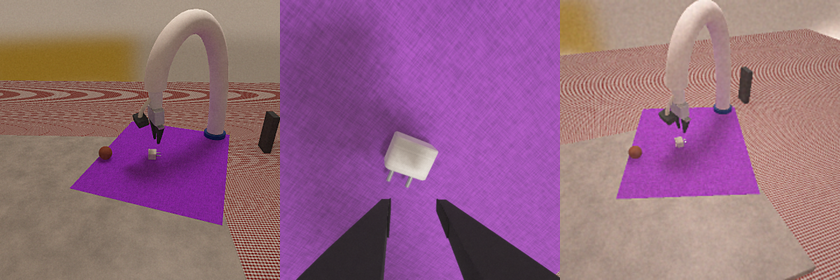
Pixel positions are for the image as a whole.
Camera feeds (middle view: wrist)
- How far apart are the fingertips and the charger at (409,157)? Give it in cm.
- 4.4cm.
